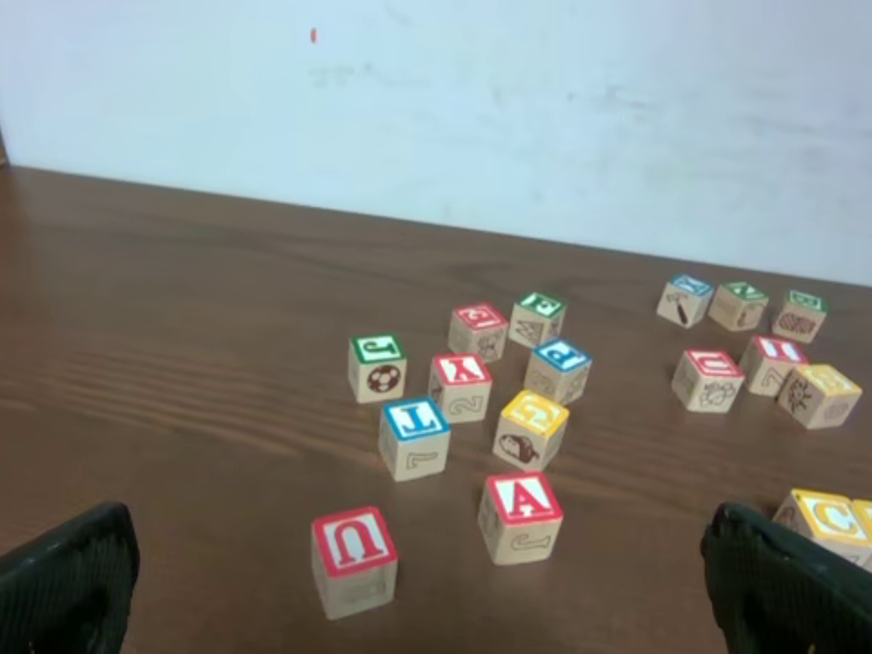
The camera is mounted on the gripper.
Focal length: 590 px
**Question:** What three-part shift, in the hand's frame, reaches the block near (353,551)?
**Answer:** 26mm to the left; 119mm down; 109mm forward

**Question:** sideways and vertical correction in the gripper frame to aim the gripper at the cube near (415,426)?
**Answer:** 1mm to the left; 112mm down

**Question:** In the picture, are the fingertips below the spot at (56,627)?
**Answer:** no

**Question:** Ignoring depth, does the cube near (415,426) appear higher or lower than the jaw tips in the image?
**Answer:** higher

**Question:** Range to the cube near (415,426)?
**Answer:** 313mm

